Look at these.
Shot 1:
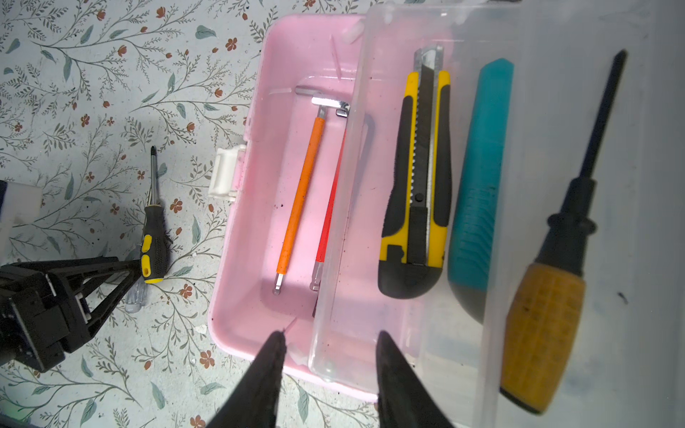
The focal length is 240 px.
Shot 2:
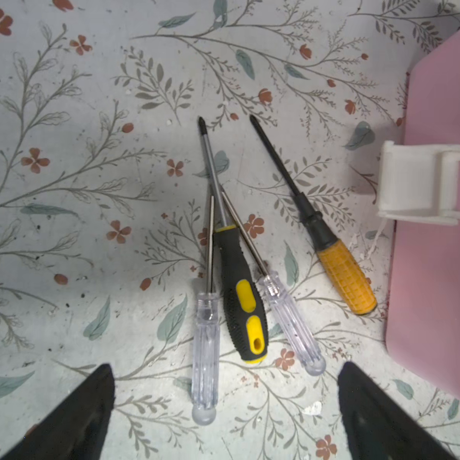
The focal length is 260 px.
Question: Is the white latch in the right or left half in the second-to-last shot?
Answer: left

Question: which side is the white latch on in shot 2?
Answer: right

